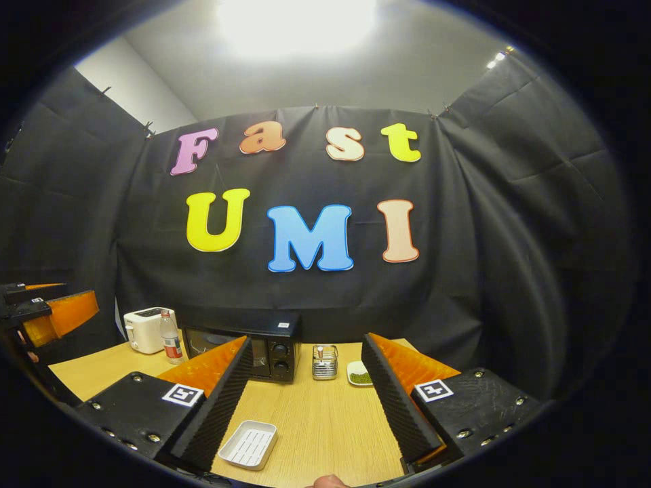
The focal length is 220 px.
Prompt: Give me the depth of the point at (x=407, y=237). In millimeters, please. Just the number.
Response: 874

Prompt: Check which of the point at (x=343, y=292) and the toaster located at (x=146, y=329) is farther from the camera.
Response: point at (x=343, y=292)

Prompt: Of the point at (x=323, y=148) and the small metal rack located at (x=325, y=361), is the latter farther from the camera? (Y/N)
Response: N

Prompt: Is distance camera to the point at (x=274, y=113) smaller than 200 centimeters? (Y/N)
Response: Y

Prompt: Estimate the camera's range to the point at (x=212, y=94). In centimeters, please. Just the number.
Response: 140.7

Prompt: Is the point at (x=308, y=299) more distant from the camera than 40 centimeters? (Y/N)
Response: Y

